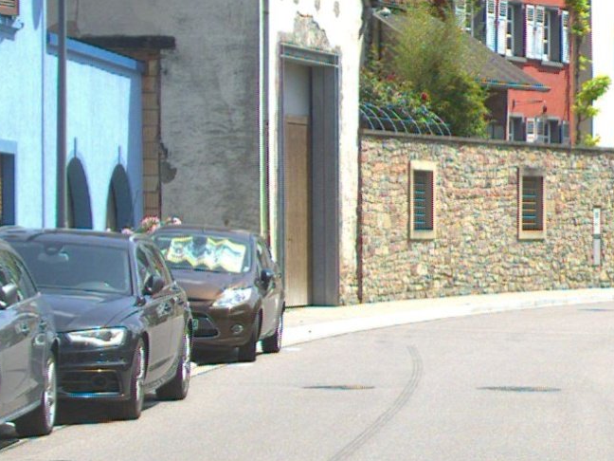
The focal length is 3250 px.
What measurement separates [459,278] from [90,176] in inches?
661

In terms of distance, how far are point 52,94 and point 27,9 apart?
6.52 feet

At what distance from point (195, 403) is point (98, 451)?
5.98 m

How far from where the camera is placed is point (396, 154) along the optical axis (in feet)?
184

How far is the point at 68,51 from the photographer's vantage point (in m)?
42.8

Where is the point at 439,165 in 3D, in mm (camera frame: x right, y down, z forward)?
(2362, -1156, 57983)

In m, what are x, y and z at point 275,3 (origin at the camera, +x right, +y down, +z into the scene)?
(-0.48, -3.48, 50.36)

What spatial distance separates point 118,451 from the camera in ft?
73.6

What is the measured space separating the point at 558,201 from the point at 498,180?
374 centimetres

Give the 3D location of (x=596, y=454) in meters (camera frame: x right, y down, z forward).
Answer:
(2.06, 1.58, 22.98)

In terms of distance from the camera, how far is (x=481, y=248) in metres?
60.1

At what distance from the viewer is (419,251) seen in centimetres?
5696

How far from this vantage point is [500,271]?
61.1 metres

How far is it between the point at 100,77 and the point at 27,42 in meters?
4.80

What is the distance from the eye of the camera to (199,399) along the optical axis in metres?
28.5

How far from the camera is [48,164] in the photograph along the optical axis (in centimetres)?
4145

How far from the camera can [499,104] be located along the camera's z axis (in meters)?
61.5
